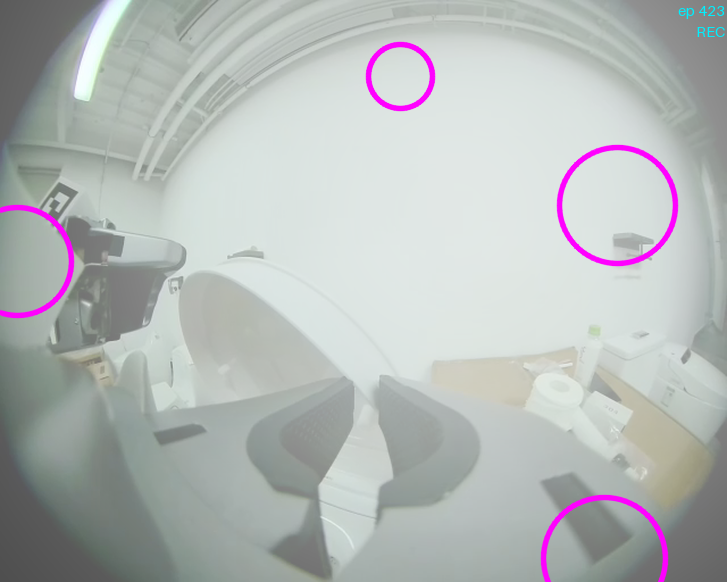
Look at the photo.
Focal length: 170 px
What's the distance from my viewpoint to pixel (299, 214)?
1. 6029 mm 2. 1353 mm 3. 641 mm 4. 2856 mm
3
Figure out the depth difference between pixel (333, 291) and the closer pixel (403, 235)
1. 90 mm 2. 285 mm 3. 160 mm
1
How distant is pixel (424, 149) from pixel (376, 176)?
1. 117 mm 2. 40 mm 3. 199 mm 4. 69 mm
3
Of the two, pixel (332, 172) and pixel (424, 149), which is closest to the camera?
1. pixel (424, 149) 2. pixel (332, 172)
1
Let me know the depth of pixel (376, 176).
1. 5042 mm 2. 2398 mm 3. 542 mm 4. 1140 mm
3
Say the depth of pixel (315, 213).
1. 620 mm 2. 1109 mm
1
